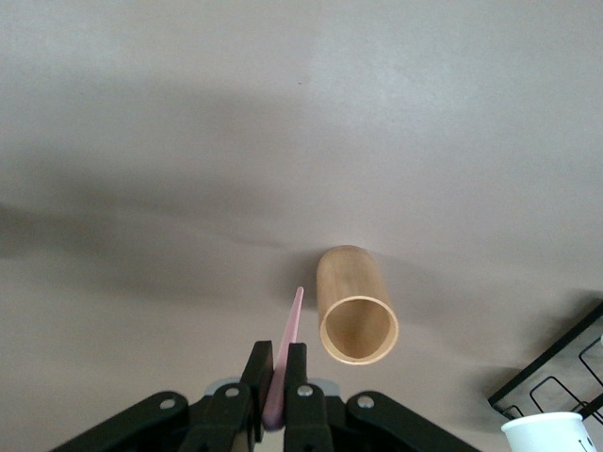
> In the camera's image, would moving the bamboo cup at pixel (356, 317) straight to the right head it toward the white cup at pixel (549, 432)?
yes
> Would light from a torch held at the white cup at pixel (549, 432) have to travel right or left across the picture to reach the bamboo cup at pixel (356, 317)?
left
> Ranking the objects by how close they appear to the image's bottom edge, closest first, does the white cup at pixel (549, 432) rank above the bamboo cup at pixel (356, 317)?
yes
